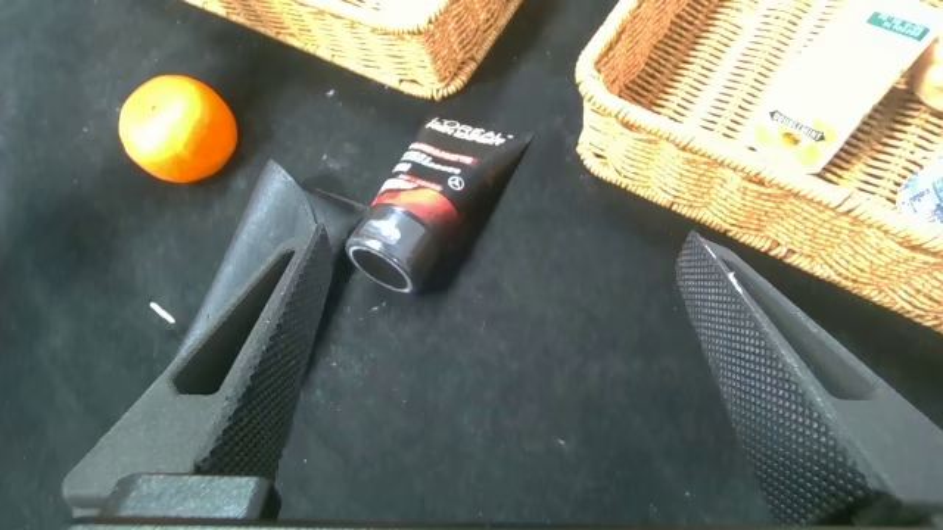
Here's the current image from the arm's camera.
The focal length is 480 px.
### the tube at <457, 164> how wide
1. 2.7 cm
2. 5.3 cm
2.

